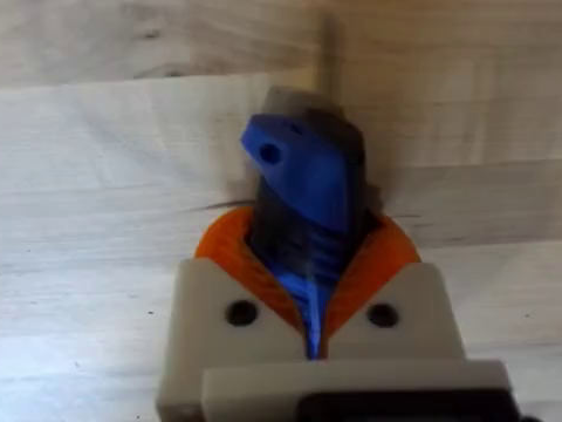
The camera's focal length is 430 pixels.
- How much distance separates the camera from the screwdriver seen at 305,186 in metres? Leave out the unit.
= 0.179
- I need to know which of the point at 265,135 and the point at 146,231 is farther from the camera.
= point at 146,231
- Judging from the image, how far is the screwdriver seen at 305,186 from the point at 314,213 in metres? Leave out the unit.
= 0.012
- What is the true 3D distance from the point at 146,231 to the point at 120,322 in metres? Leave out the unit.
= 0.069
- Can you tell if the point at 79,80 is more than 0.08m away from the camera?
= yes
